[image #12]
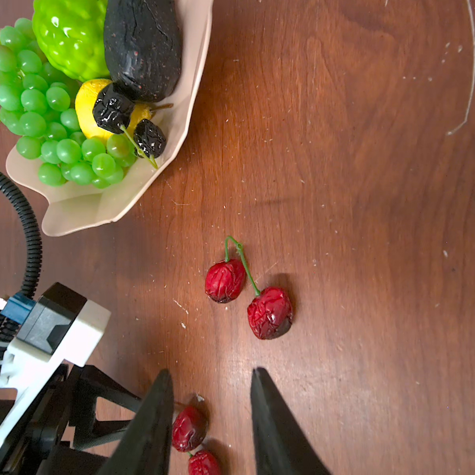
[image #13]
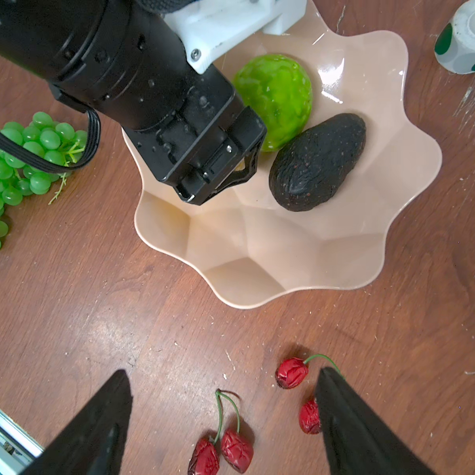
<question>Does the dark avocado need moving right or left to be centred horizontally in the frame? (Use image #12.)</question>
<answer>right</answer>
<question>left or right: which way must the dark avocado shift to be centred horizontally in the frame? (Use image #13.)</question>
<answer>left</answer>
